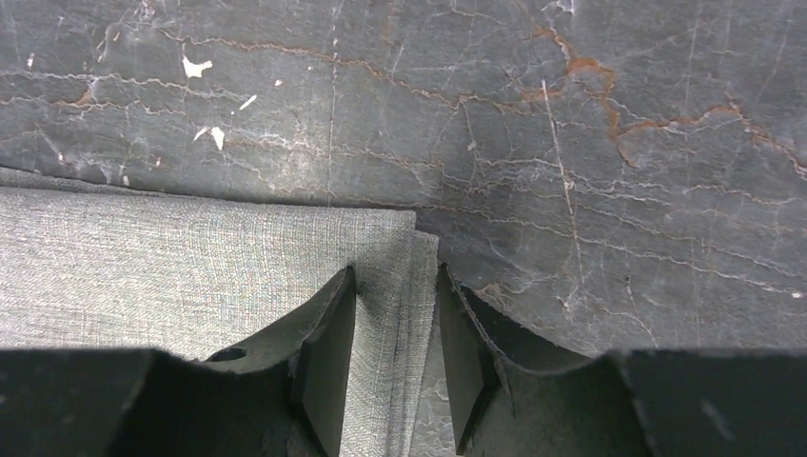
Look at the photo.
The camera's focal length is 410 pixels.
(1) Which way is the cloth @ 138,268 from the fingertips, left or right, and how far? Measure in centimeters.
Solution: 10 centimeters to the left
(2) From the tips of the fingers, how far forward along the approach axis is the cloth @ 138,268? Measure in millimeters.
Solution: 6 millimeters
